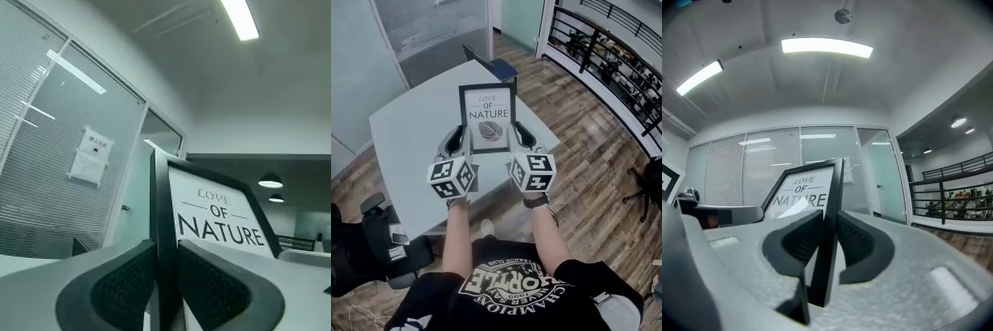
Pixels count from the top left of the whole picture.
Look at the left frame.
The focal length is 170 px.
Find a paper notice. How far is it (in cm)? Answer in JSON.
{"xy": [89, 156], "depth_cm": 141.4}
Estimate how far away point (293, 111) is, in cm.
184.0
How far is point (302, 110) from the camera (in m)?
1.769
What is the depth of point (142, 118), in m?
1.859
